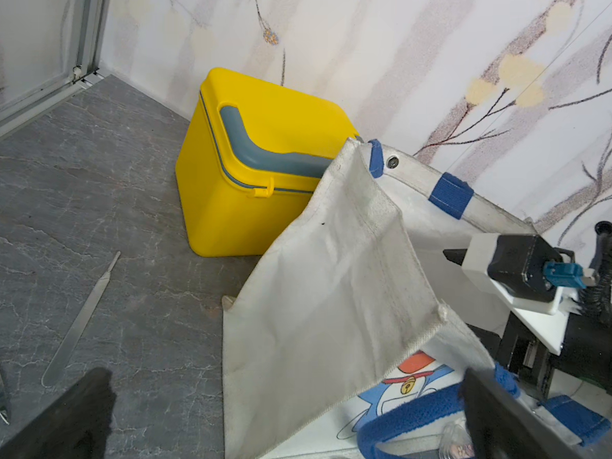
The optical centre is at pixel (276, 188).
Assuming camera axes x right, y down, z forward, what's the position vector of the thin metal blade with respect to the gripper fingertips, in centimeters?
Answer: (-17.6, 5.4, 20.4)
